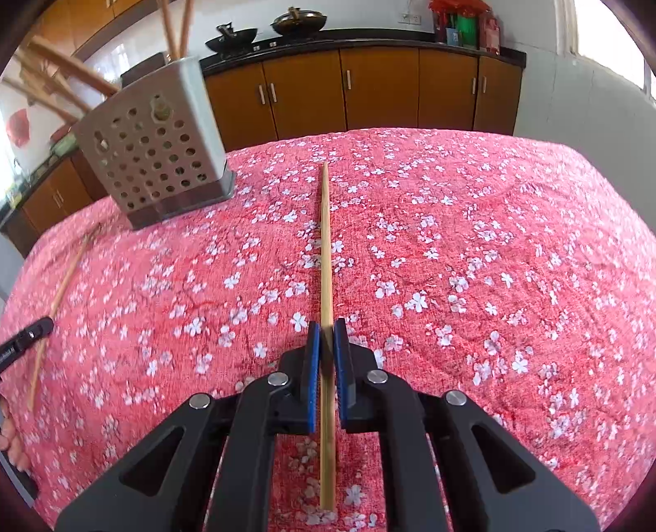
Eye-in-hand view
Prompt: Please tell me the depth of the spot at pixel (109, 243) as seen from the camera. Answer in cm. Answer in JSON.
Response: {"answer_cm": 21.4}

Prompt: Range to the spot at pixel (172, 399) in cm? Answer in JSON.
Response: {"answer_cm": 10.8}

Prompt: Can you see whether the spot at pixel (196, 245) or the spot at pixel (311, 351) is farther from the camera? Answer in JSON.
Response: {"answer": "spot at pixel (196, 245)"}

Prompt: Does the camera see the spot at pixel (450, 175) at a greater distance than the spot at pixel (310, 105)? Answer in JSON.
Response: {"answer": false}

Prompt: Estimate depth: the spot at pixel (346, 406). Answer in cm. Answer in JSON.
Response: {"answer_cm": 6.7}

